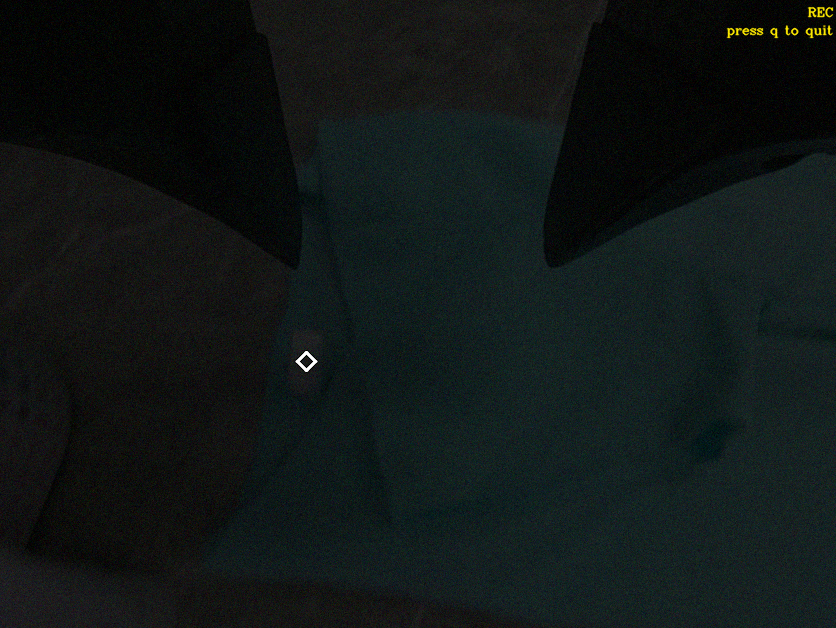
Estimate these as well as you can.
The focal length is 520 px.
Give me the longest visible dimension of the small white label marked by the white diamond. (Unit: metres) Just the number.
0.03
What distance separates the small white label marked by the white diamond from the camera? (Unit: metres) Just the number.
0.24
